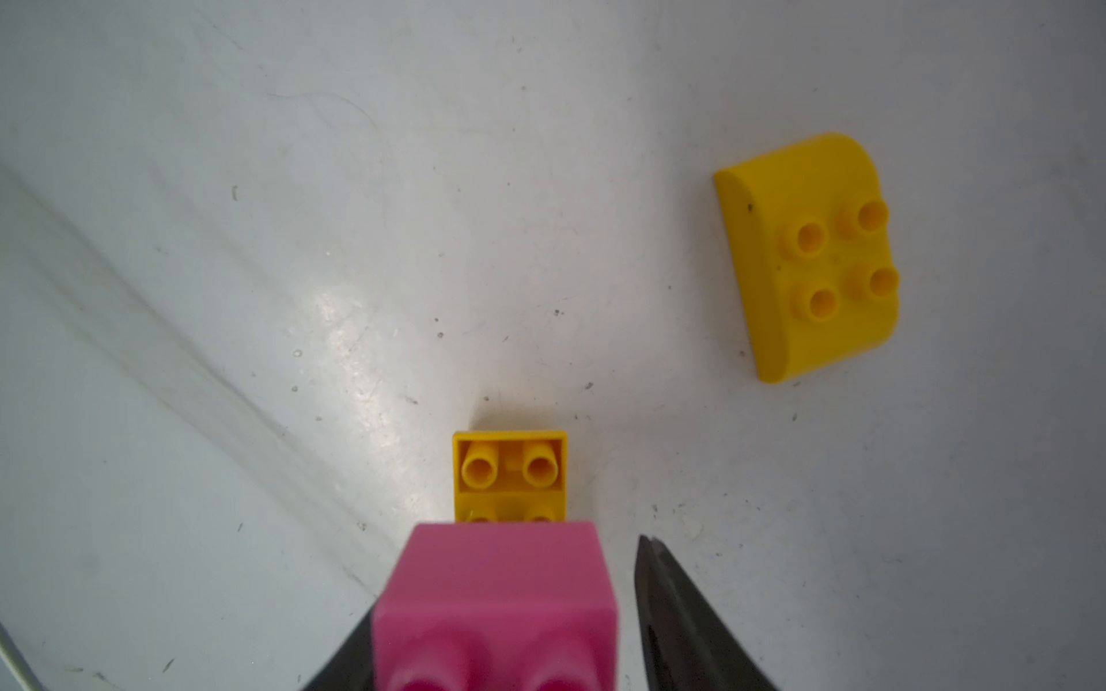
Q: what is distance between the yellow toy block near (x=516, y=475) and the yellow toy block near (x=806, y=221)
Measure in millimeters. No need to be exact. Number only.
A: 99
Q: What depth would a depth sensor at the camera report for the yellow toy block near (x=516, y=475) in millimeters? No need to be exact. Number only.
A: 109
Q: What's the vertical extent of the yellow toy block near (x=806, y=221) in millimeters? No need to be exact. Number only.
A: 19
